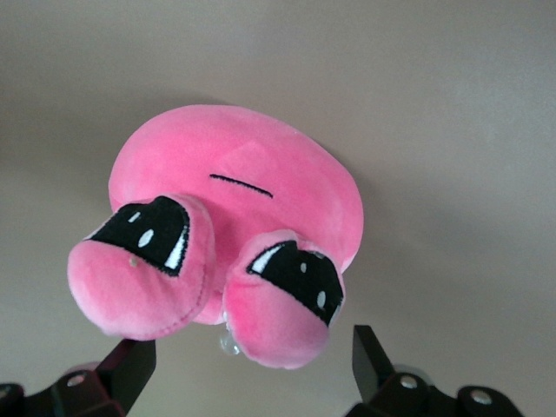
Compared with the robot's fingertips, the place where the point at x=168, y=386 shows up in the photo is lower.
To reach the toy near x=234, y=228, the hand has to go left.
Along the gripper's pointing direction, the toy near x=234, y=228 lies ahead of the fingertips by 9 millimeters.
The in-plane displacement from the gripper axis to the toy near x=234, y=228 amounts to 11 millimeters to the left and 50 millimeters up.
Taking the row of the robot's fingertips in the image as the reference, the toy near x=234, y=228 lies above it.
